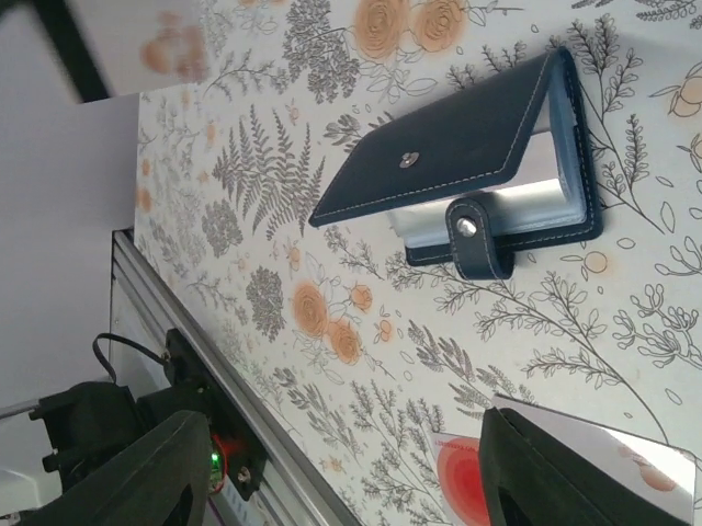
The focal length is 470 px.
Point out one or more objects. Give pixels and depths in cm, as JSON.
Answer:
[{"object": "red disc", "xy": [464, 482], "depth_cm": 26.3}]

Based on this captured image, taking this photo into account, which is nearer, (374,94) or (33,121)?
(374,94)

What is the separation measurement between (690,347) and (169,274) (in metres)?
0.49

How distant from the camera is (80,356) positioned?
72.2 centimetres

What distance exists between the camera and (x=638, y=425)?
0.633 ft

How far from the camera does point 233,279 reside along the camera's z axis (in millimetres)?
427

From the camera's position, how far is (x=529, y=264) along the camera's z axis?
21.8 cm

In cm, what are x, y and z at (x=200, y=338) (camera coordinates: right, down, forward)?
(-16.2, 8.1, 50.1)

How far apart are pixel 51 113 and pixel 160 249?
0.655 feet

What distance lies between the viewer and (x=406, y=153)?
20.4 centimetres

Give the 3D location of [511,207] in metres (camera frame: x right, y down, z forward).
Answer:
(0.070, -0.024, 0.208)

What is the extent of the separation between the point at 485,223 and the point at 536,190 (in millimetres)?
25

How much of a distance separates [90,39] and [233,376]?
0.36 metres

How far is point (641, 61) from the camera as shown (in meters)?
0.18

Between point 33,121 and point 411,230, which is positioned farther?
point 33,121

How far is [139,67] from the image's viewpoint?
16.5 centimetres

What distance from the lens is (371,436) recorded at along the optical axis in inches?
12.41

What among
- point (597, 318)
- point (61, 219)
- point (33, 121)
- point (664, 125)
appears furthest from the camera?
point (61, 219)
